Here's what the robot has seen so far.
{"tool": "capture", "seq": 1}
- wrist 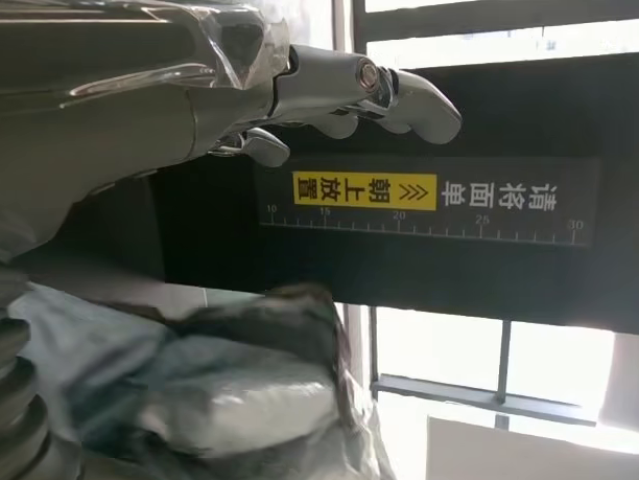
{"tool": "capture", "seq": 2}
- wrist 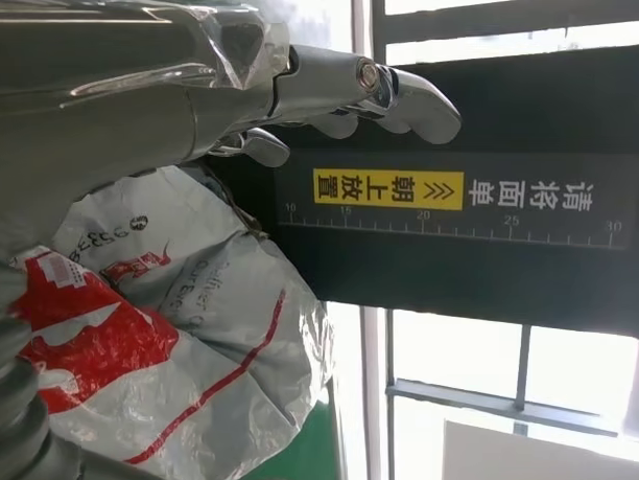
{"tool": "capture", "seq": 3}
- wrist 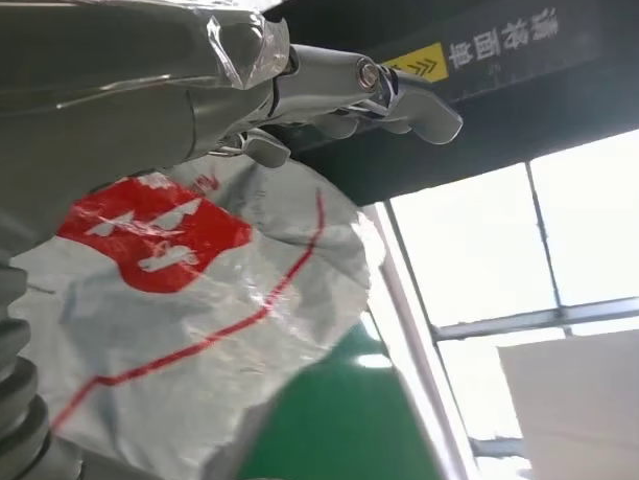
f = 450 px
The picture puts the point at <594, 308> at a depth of 208.6 centimetres.
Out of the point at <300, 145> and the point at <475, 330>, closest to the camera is the point at <300, 145>.
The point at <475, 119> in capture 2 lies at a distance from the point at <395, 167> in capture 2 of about 5.1 centimetres.
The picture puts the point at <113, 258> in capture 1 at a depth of 31.4 centimetres.
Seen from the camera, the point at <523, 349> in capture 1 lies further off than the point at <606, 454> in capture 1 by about 32.5 centimetres.
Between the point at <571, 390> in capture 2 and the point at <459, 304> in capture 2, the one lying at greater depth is the point at <571, 390> in capture 2.
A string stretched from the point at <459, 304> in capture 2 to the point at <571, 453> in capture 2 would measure 205.4 centimetres.
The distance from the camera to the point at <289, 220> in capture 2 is 30.0 centimetres.
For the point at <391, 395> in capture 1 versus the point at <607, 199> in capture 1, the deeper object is the point at <391, 395> in capture 1.
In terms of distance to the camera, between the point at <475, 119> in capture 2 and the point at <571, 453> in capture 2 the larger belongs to the point at <571, 453> in capture 2.
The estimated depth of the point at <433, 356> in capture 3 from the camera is 248.3 centimetres.
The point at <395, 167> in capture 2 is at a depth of 26.1 centimetres.
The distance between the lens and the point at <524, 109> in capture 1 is 23.0 centimetres.
